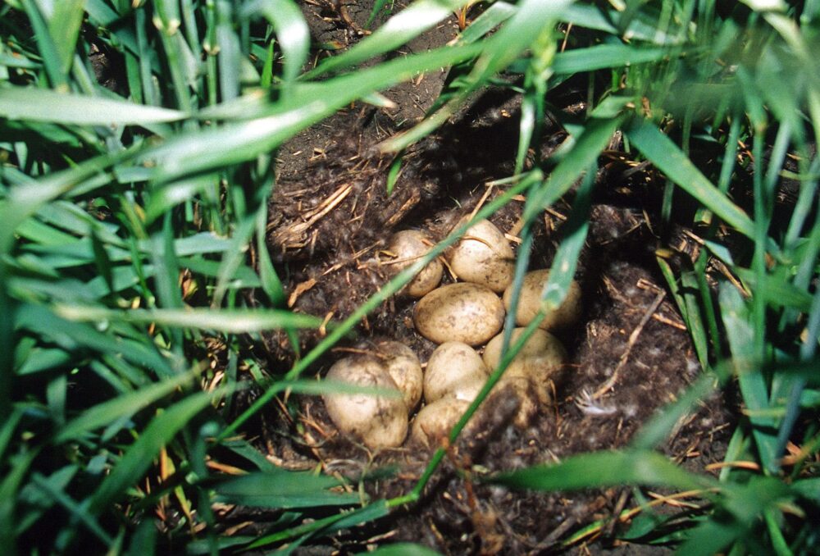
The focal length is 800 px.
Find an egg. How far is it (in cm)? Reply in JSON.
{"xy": [366, 407], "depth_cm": 47.1}
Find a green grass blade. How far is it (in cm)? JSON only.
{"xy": [288, 119], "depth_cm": 29.4}
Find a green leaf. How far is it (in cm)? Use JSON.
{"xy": [194, 319], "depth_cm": 30.0}
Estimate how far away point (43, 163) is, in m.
0.423
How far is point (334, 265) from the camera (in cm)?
55.5
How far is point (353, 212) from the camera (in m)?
0.580
